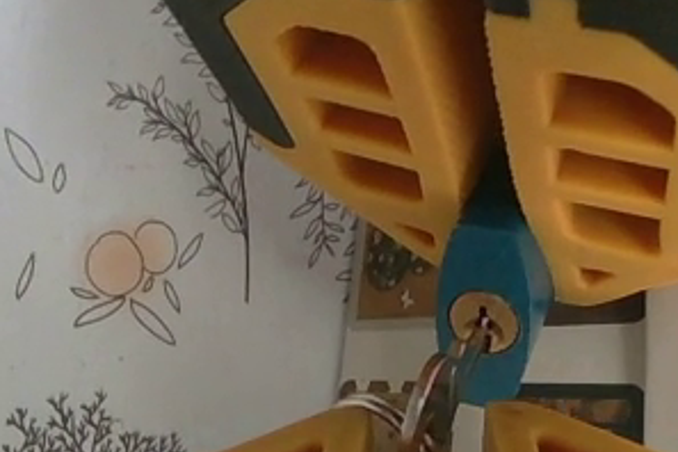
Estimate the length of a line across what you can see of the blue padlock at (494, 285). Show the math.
True size ≈ 1.3 cm
Opposite edges: (439, 282), (550, 289)
Size in pixels = √((550 − 439)² + (289 − 282)²) = 111 px
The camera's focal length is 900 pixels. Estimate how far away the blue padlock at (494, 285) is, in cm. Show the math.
Depth = focal length × true size ÷ size in pixels = 900 × 1.3 ÷ 111 = 10.5 cm
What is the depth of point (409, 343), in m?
0.163
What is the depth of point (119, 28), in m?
0.151
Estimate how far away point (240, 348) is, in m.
0.156
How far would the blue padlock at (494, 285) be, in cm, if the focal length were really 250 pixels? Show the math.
Depth = focal length × true size ÷ size in pixels = 250 × 1.3 ÷ 111 = 2.9 cm
